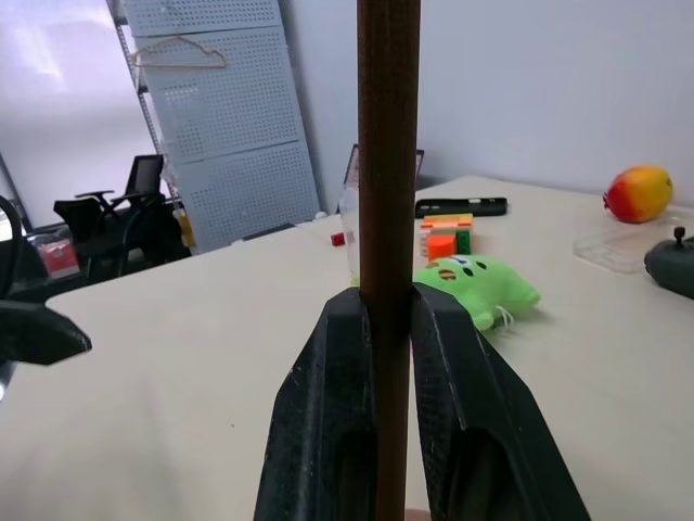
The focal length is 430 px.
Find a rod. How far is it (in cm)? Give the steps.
Position in the image: (389, 163)
Endpoints: (360, 260), (412, 260)
Span in the image = 412 − 360 = 52 px
Physical span ≈ 1.1 cm
Distance = focal length × physical span / span in the image = 430 × 1.1 / 52 = 9.1 cm
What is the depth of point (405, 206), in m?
0.087
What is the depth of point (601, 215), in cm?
53.5
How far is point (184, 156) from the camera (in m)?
1.366
